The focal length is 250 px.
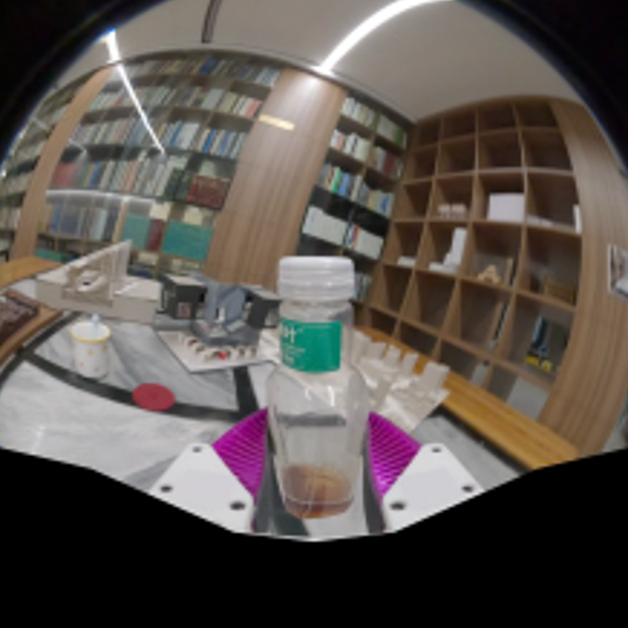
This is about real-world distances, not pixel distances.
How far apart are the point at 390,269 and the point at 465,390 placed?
1.782 m

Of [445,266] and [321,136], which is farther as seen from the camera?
[321,136]

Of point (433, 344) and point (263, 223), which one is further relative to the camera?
point (433, 344)

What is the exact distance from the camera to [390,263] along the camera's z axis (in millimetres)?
2511

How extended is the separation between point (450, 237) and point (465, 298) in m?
0.795

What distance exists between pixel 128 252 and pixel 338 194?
82.26 inches

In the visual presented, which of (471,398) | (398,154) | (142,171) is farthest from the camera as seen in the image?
(398,154)

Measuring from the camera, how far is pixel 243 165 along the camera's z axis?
1895 mm

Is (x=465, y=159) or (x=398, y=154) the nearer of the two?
(x=465, y=159)

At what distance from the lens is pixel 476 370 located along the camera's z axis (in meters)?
2.075

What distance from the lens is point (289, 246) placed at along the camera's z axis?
7.381ft

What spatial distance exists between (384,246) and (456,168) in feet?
4.201

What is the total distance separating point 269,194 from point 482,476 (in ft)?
7.698

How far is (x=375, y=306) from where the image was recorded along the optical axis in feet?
8.685

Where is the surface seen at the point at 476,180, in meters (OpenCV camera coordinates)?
(1.369, -1.126, 1.548)

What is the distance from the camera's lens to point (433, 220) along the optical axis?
1.992 meters

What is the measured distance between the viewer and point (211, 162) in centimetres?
189.7

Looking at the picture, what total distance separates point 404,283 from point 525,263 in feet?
5.315

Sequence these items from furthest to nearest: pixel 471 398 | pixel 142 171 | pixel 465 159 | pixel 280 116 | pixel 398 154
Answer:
pixel 398 154
pixel 465 159
pixel 280 116
pixel 142 171
pixel 471 398

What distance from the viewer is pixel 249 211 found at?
80.14 inches

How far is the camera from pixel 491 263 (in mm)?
1529

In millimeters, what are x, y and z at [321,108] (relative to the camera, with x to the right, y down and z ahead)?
(73, -2129, 1939)

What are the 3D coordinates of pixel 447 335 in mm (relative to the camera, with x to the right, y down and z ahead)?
(1031, 166, 1743)
